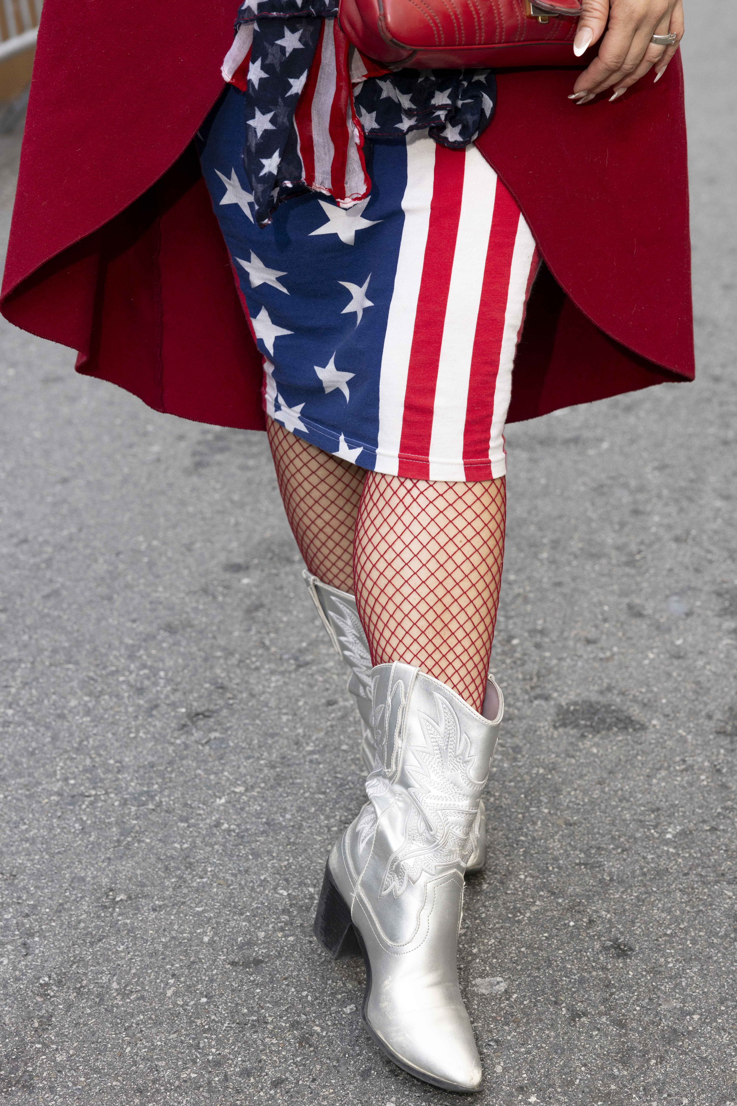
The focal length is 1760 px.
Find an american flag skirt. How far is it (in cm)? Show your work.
Position in the image: (382, 303)
Edge pixels: (230, 87), (492, 476)
Apparent size = sqrt((492 - 230)^2 + (476 - 87)^2) = 469 px
Physical size ≈ 40.8 cm
Distance = focal length * physical size / apparent size = 1760 * 40.8 / 469 = 153.1 cm
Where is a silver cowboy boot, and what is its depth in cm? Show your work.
Position in the image: (413, 873)
Edge pixels: (407, 1068), (423, 674)
Apparent size = sqrt((423 - 407)^2 + (1068 - 674)^2) = 394 px
Physical size ≈ 35.8 cm
Distance = focal length * physical size / apparent size = 1760 * 35.8 / 394 = 159.9 cm
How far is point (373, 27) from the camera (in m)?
1.376
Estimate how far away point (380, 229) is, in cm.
152.3
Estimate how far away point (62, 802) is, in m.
1.997
